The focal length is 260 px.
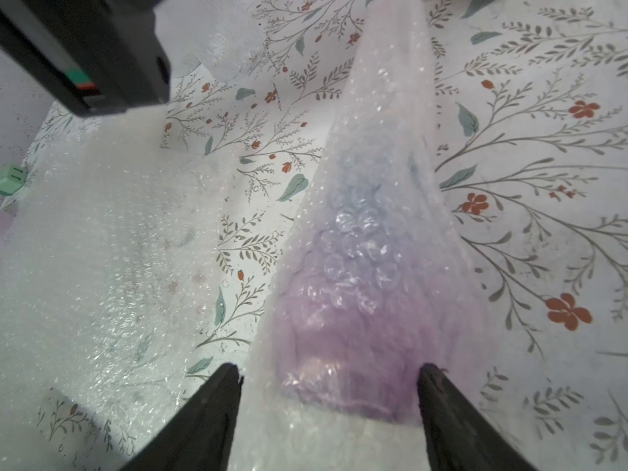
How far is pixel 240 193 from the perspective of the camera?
279 mm

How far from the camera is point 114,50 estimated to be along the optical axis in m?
0.068

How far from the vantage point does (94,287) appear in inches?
12.98

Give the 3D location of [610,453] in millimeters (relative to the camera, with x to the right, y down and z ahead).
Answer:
(142, 97, 120)

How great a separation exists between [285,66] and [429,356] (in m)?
0.322

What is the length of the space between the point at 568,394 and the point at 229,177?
1.012 ft

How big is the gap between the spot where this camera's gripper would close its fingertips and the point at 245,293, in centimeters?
15.4

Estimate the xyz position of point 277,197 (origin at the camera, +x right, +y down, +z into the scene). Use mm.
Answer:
(-34, -35, 256)

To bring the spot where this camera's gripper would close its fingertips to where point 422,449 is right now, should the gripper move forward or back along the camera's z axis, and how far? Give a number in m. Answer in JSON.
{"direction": "forward", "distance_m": 0.046}

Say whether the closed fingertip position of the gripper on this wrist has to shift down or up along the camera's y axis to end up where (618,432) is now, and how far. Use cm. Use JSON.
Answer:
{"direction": "down", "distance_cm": 3.9}

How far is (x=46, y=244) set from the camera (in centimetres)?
41.4

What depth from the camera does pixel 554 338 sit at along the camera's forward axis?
0.140 metres

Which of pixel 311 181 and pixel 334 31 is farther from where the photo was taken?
pixel 334 31

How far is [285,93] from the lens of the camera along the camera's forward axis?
29.9 cm

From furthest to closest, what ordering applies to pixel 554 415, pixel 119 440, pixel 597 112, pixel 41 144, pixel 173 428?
pixel 41 144 > pixel 119 440 > pixel 597 112 > pixel 554 415 > pixel 173 428

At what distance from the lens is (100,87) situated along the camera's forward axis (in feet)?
0.251

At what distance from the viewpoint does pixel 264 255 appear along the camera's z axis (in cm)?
24.0

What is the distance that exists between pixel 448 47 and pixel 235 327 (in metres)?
0.297

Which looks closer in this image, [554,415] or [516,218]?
[554,415]

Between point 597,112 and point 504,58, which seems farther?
point 504,58

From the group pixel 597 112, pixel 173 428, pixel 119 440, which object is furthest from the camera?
pixel 119 440

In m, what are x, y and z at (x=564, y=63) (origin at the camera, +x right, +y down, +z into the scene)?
(0.184, -0.118, 0.181)

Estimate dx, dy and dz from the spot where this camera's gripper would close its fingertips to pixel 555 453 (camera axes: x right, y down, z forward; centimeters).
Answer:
(11.6, 5.3, 3.1)

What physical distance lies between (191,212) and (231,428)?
24.9 cm

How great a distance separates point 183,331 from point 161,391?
0.159 ft

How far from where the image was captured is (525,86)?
0.188 metres

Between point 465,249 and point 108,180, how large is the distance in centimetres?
46.7
